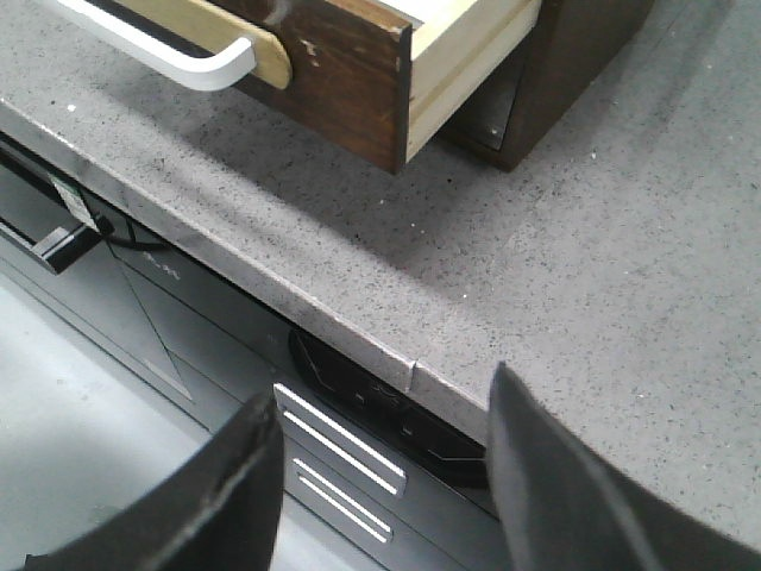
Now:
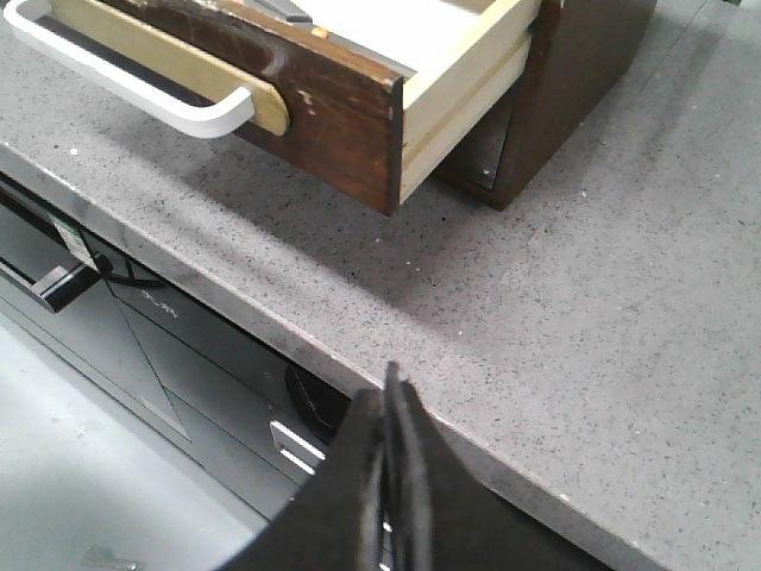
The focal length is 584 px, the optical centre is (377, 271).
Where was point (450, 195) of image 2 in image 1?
[456, 156]
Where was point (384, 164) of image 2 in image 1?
[390, 119]
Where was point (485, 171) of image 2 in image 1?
[493, 131]
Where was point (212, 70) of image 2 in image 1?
[212, 20]
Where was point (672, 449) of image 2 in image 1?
[676, 412]
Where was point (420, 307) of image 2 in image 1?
[424, 270]
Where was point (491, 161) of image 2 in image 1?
[499, 120]
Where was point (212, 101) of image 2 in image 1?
[211, 53]
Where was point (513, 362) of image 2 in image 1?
[517, 325]
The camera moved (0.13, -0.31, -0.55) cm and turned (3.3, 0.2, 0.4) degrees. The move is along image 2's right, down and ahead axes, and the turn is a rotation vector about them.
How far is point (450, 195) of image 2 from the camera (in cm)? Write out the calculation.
Same point in image 1: (456, 156)
Lens distortion: small
Without the rotation = (456, 156) rotated by (-3.3, -0.2, -0.4) degrees = (452, 190)
Disparity in y = 190 - 195 = -5 px, too small to triangulate
Depth by eye: about 45.1 cm
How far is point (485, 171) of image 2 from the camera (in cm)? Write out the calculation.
Same point in image 1: (493, 131)
Lens distortion: small
Without the rotation = (493, 131) rotated by (-3.3, -0.2, -0.4) degrees = (489, 165)
Disparity in y = 165 - 171 = -6 px, too small to triangulate
Depth by eye: about 42.4 cm
